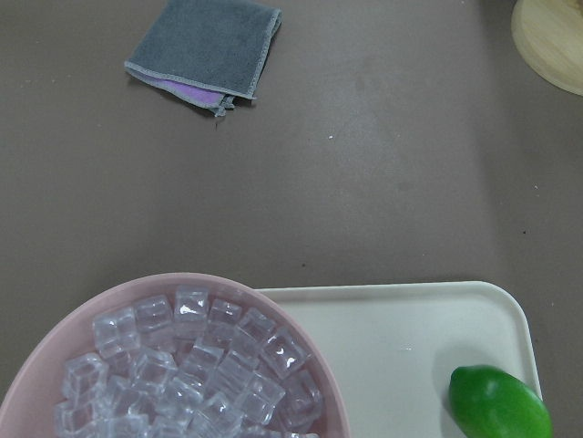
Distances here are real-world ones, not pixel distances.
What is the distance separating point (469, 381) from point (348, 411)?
9.0 centimetres

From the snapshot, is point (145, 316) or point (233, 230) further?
point (233, 230)

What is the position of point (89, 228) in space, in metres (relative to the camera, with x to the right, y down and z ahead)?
(-0.182, 0.010, 0.378)

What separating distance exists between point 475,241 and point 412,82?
0.538 ft

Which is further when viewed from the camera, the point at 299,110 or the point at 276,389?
the point at 299,110

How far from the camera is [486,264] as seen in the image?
1.133 feet

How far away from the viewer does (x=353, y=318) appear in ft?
1.103

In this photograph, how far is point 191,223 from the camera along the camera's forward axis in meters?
0.374

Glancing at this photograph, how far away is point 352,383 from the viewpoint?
0.321 meters

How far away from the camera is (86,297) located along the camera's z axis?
35.8 centimetres

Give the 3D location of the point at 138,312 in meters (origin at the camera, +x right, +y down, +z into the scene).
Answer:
(-0.099, 0.061, 0.270)

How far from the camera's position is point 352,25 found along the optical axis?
434 millimetres

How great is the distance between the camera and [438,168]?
14.80 inches

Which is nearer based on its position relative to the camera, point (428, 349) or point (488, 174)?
point (428, 349)

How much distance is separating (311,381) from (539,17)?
402mm

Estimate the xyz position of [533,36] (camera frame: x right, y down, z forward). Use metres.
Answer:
(0.230, -0.174, 0.402)

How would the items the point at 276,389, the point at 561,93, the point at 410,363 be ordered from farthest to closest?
the point at 561,93, the point at 410,363, the point at 276,389

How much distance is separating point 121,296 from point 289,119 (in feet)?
0.738

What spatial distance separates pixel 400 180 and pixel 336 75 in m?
0.126

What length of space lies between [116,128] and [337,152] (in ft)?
0.711

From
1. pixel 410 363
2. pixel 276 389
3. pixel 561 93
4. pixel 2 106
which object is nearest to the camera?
pixel 276 389

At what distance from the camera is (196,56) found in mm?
423

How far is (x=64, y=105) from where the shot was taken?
423mm
